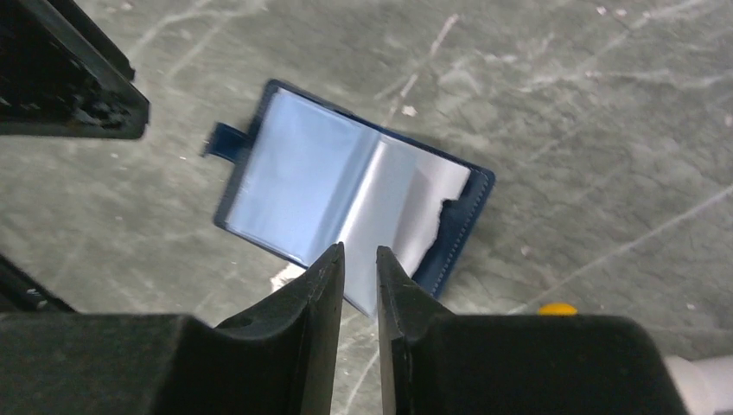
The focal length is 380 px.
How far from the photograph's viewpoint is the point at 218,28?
0.245m

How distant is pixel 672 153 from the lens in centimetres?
21.2

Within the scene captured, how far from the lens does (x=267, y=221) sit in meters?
0.250

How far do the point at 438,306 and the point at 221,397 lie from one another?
55 millimetres

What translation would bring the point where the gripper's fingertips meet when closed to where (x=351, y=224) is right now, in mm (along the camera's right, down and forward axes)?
(-8, -7, 93)

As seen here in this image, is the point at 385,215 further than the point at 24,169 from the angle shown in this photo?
No

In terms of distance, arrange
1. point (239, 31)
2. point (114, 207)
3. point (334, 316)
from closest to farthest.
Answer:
1. point (334, 316)
2. point (239, 31)
3. point (114, 207)

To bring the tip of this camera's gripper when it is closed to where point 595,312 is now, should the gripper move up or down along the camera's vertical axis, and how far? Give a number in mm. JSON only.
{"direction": "down", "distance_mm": 46}

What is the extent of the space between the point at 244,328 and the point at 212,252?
0.690 ft

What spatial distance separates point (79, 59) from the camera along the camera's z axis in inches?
3.64

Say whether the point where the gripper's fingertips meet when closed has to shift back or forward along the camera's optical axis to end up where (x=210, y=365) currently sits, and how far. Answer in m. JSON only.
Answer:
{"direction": "back", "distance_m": 0.112}

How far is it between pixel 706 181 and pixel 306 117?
23.9cm

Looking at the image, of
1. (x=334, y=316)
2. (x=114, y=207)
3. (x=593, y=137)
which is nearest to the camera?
(x=334, y=316)

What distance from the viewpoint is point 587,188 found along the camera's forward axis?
22.0cm

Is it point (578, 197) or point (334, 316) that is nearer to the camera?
point (334, 316)

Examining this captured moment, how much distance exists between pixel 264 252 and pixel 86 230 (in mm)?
139

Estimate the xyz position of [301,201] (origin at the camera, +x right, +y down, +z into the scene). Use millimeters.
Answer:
(-47, -3, 246)

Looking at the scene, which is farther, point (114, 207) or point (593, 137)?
point (114, 207)

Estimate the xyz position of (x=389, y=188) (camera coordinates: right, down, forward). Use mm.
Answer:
(10, -11, 237)

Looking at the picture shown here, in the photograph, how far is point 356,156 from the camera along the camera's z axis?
238 mm

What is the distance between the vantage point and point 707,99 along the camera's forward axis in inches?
8.18

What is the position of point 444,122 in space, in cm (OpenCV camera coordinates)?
(4.4, -5.1, 22.9)

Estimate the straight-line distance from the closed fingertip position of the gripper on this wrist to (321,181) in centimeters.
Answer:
10.4

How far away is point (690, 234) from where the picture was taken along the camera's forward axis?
0.214 metres

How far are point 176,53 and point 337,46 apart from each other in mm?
111

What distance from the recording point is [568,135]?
220mm
